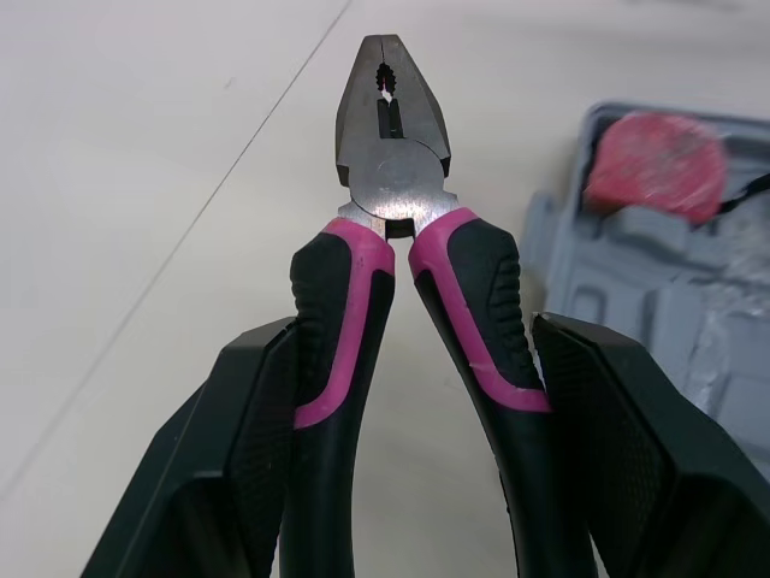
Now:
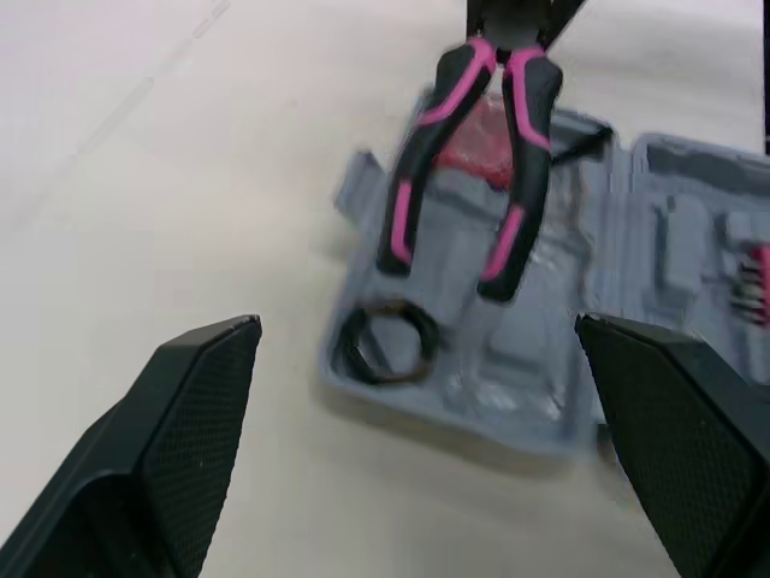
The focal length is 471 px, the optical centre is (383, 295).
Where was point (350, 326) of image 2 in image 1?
hidden
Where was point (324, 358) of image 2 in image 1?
hidden
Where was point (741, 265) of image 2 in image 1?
out of view
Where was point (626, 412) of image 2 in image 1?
on the gripper
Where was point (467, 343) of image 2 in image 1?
hidden
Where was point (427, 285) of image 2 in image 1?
hidden
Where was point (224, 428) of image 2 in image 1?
on the gripper
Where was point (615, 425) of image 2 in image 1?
on the gripper
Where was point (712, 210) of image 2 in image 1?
out of view
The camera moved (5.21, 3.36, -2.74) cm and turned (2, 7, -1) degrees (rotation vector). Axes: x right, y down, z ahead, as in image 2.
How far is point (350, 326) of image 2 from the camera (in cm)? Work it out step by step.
Same point in image 1: hidden, so can't triangulate
Depth ≈ 22.7 cm
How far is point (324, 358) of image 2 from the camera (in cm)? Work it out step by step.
Same point in image 1: hidden, so can't triangulate
Depth ≈ 22.0 cm
